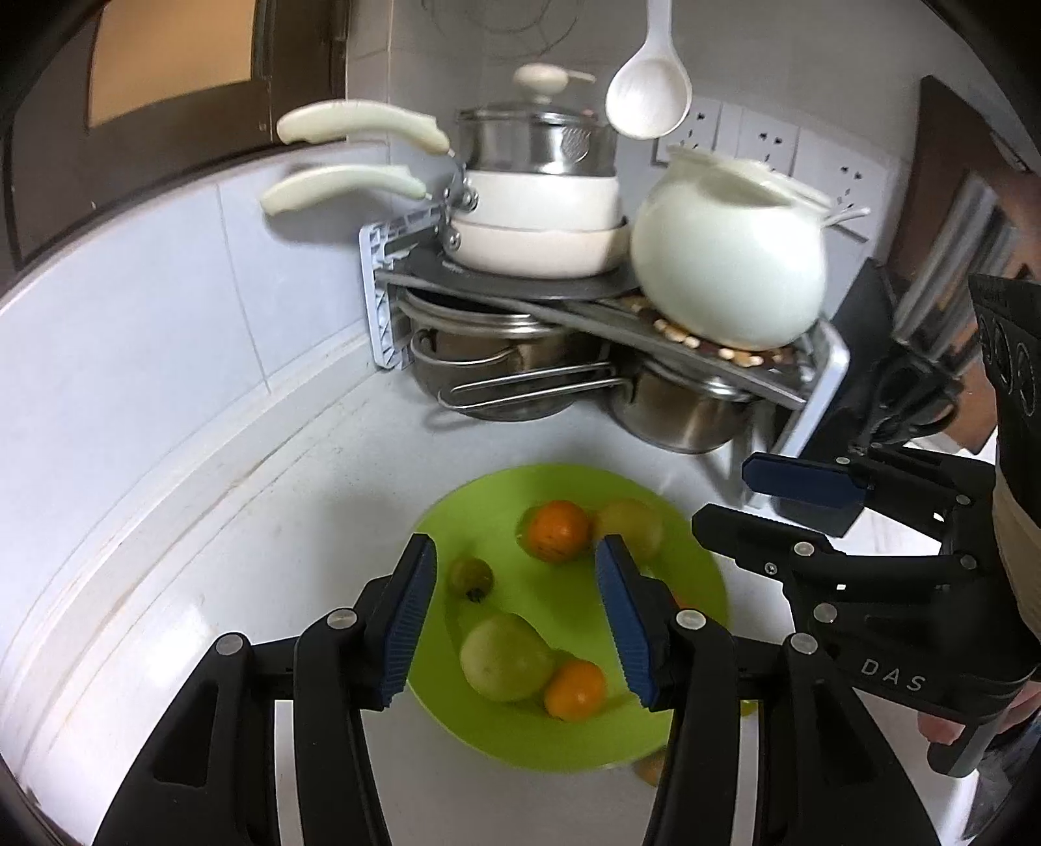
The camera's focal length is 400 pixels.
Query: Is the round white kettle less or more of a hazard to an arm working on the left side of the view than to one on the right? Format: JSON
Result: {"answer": "less"}
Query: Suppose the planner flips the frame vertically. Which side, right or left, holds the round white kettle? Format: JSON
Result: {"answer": "right"}
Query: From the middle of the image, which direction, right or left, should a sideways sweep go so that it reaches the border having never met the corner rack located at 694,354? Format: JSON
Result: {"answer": "left"}
